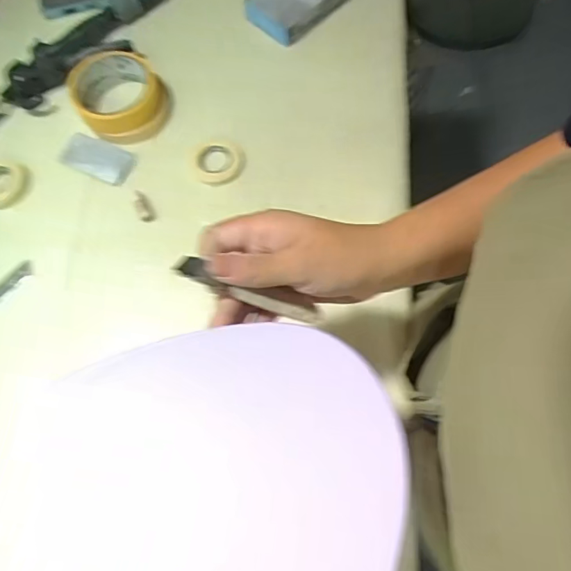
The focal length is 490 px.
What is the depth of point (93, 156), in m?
0.52
